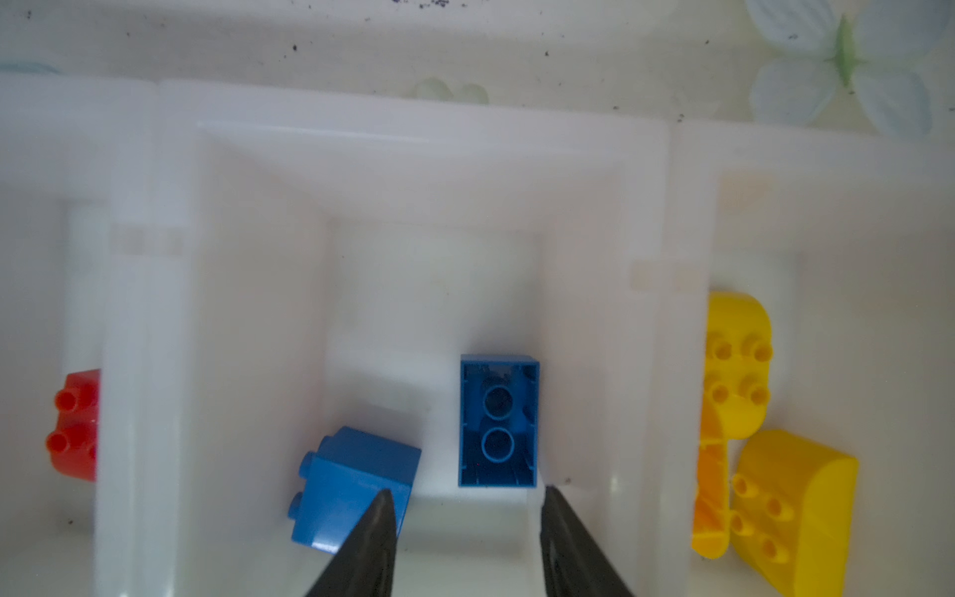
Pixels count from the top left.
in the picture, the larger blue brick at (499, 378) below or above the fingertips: above
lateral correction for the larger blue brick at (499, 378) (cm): right 1
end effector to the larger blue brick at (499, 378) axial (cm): 5
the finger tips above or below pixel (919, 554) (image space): above
